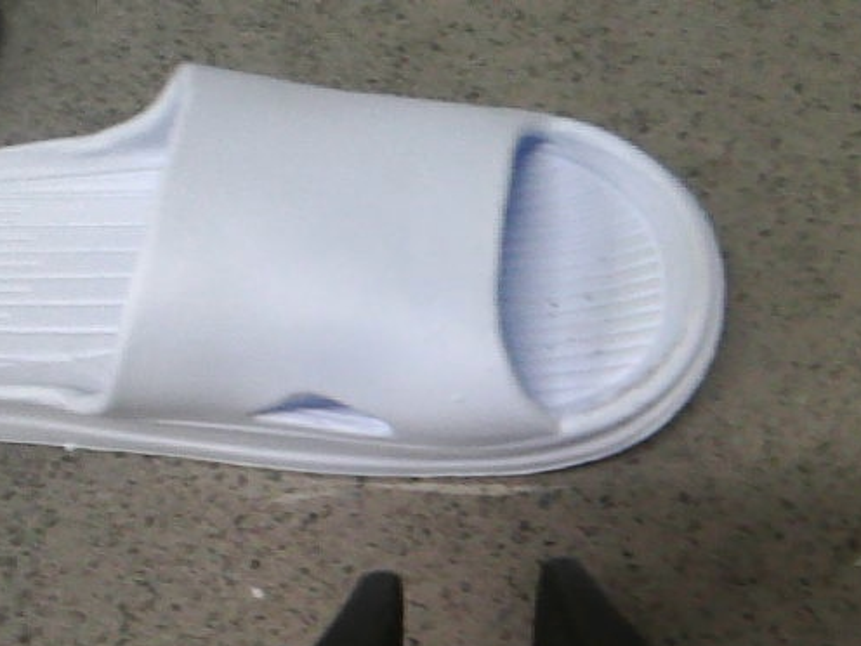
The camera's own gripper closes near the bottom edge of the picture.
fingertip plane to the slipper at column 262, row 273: 76 millimetres.
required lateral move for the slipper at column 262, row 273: Left.
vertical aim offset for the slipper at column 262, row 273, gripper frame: 33 millimetres up.
